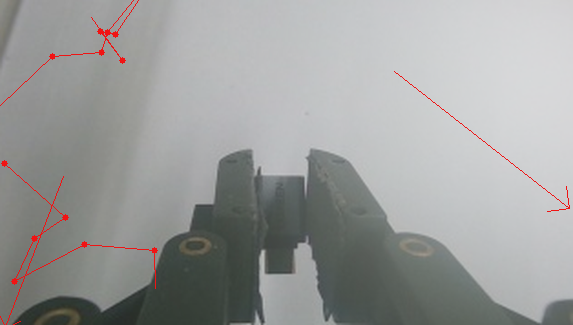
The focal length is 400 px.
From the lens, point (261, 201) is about 9 cm away.
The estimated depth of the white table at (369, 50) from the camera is 18 cm.
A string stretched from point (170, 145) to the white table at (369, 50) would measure 10 cm.
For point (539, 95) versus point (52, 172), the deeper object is point (539, 95).
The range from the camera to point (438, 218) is 17 cm.
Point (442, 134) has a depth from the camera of 18 cm.
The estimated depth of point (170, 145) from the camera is 16 cm.
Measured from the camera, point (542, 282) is 17 cm away.
